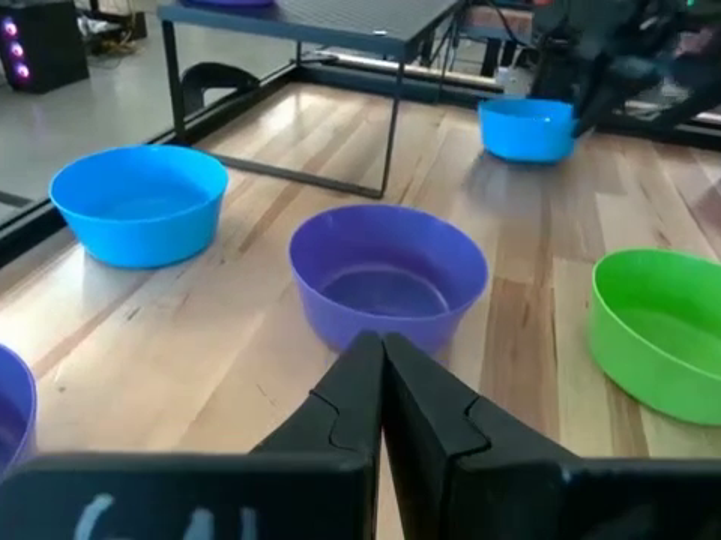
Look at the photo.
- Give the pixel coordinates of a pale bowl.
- I don't see any pale bowl in this image.
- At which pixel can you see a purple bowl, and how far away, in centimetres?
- (388, 278), 33.8 centimeters
